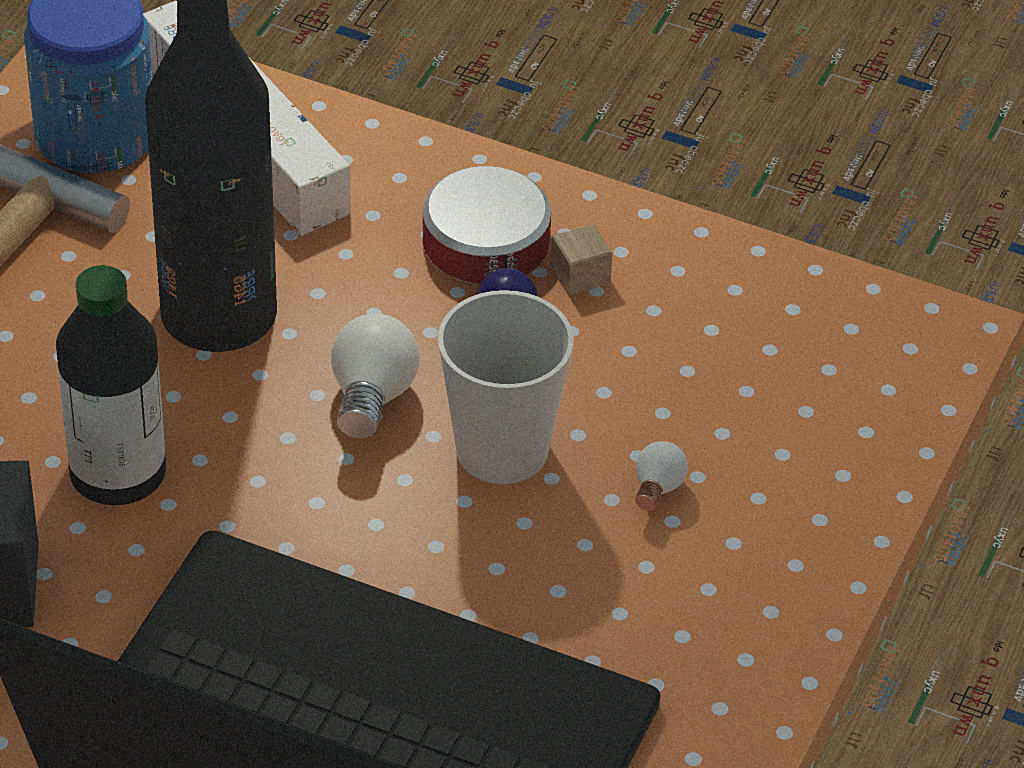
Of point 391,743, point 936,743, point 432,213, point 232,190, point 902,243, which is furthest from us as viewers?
point 902,243

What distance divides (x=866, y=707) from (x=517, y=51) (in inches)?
34.32

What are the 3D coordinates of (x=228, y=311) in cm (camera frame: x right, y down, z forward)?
(-18.1, -4.6, 219.5)

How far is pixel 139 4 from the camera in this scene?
228.0 centimetres

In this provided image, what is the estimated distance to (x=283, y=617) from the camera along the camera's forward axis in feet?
6.738

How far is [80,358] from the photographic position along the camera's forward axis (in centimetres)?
204.4

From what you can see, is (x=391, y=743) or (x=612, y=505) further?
(x=612, y=505)

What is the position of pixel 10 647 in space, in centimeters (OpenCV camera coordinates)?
(-26.6, 14.0, 182.4)

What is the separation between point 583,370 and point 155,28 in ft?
1.326

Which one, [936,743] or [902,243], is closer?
[936,743]

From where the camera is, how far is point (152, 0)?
3473 millimetres

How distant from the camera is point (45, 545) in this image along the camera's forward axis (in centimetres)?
210.4

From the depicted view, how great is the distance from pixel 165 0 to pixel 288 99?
3.671 feet

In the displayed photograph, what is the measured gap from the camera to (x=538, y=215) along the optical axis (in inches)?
89.12

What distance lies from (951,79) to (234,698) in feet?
5.268

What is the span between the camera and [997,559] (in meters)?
2.988

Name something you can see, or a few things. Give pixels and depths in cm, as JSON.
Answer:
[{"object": "bulb", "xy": [659, 472], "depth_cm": 212.2}, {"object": "cube", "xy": [581, 259], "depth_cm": 224.3}]

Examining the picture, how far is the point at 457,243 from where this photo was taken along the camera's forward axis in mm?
2245
